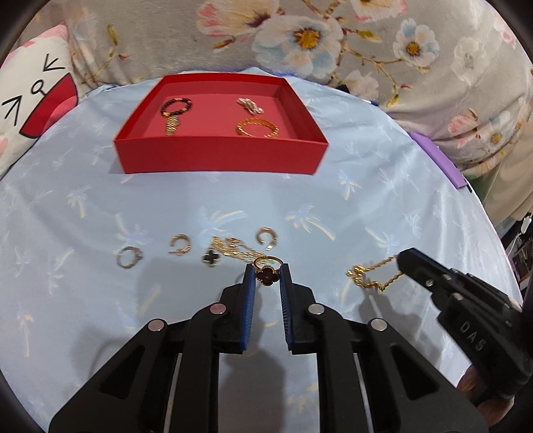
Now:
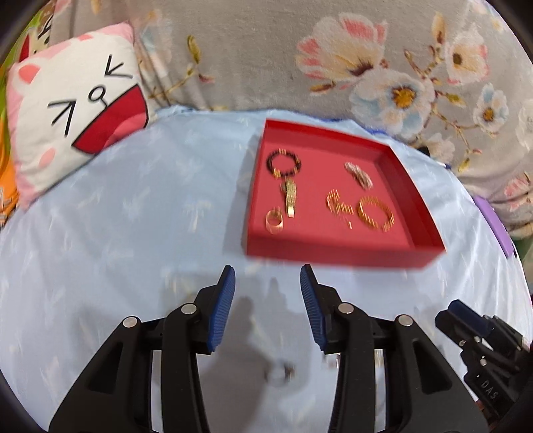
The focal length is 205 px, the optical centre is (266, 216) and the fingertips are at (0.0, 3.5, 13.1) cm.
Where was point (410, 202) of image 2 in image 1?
[297, 115]
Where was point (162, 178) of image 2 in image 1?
[81, 137]
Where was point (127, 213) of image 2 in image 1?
[54, 166]
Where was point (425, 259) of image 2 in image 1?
[314, 159]
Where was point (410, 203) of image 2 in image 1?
[297, 116]
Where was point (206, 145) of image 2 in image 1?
[118, 107]
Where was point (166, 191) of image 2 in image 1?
[82, 145]
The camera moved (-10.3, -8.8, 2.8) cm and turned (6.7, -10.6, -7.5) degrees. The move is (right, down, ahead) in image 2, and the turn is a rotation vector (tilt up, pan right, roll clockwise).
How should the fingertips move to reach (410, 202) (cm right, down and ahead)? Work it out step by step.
Match in image 1: (297, 115)
Lens distortion: too large to triangulate
Depth ~ 26.2 cm
Right of the camera ~ 22.4 cm
Down from the camera ~ -2.1 cm
From the fingertips = (right, down, depth) - fingertips = (22.4, -2.1, 26.2) - (0.0, 3.5, 13.1) = (22.4, -5.6, 13.1) cm
If I closed now, would that point be between the fingertips? no
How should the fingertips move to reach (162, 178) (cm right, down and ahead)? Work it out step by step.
Match in image 1: (81, 137)
Lens distortion: too large to triangulate
Depth ~ 26.5 cm
Right of the camera ~ -15.1 cm
Down from the camera ~ -5.5 cm
From the fingertips = (right, down, depth) - fingertips = (-15.1, -5.5, 26.5) - (0.0, 3.5, 13.1) = (-15.1, -9.0, 13.4) cm
If I closed now, would that point be between the fingertips? no
